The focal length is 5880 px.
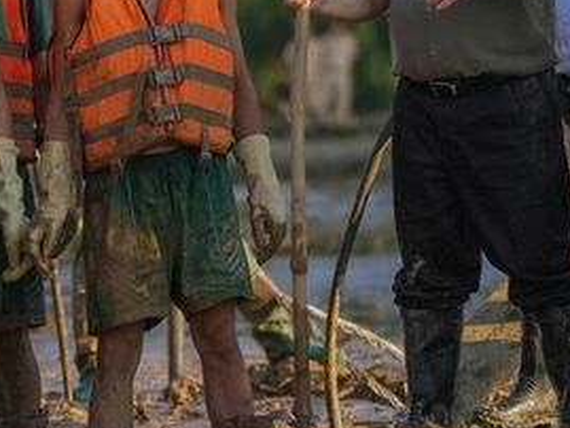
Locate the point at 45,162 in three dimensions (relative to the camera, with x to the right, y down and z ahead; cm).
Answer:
(-72, -16, 1764)

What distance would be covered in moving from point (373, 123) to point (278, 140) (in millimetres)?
4737

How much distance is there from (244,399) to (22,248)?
0.88 metres

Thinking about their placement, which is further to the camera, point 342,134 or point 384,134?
point 342,134

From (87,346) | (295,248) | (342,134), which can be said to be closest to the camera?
(295,248)

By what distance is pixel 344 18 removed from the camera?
17.6m

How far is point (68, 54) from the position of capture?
58.7ft

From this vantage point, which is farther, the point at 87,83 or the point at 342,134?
the point at 342,134

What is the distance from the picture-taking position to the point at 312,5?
670 inches

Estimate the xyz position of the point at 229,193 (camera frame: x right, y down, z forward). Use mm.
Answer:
(-169, -62, 18038)

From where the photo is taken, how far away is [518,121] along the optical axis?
694 inches

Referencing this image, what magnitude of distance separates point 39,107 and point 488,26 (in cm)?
160

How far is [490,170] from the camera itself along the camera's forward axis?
1770 centimetres

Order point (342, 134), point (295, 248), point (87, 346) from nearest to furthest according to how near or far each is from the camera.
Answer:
point (295, 248)
point (87, 346)
point (342, 134)

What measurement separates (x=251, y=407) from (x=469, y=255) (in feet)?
2.68

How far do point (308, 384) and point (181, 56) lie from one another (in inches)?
45.5

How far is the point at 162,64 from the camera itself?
17.6m

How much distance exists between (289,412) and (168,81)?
340 cm

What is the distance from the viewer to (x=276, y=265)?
3786 cm

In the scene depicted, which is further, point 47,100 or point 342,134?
point 342,134

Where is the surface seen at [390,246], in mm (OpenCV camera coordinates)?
(740, 229, 41099)

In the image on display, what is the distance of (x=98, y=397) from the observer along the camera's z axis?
18.1 metres

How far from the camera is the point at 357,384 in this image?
70.8 ft
